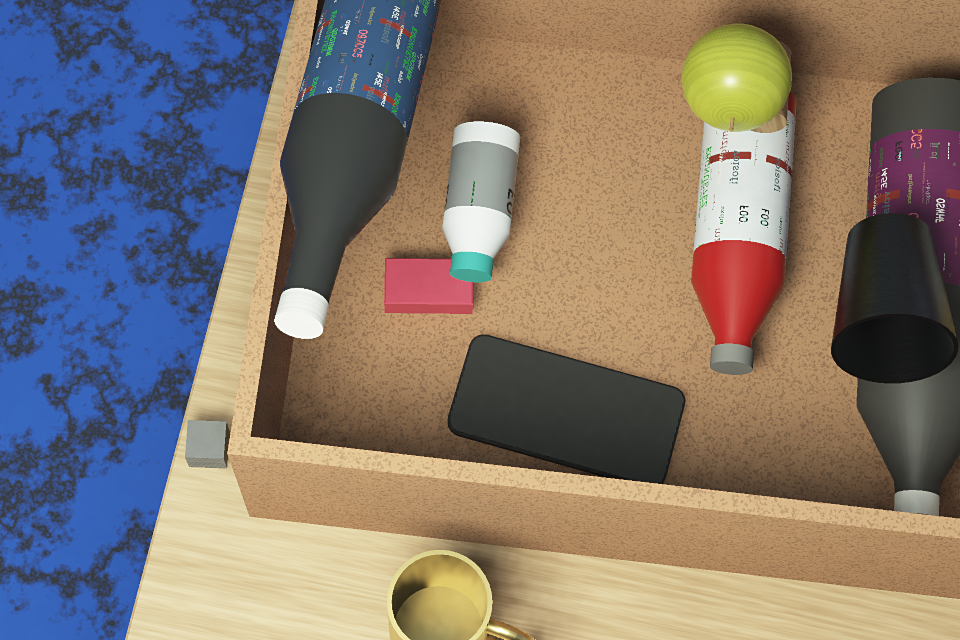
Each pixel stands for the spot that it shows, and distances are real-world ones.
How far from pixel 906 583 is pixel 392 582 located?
14.10 inches

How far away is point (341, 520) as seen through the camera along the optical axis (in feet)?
4.521

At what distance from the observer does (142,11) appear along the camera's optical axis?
256.2 centimetres

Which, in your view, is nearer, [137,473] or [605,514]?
[605,514]

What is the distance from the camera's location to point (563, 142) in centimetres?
149.4

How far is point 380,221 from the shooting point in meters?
1.470

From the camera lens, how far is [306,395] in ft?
4.677

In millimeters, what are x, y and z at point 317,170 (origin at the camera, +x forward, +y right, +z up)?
(1244, -101, 93)

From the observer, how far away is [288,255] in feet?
4.400

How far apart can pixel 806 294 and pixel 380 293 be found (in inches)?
12.21

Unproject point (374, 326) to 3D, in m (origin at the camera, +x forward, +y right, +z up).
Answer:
(1.444, -0.076, -0.005)

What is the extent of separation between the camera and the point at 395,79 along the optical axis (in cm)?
128.4

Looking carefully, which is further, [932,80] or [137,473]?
[137,473]

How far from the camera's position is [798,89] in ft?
4.967

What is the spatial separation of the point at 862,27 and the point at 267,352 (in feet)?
1.627

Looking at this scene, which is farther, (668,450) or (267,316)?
(668,450)

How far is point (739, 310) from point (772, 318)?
6.4cm
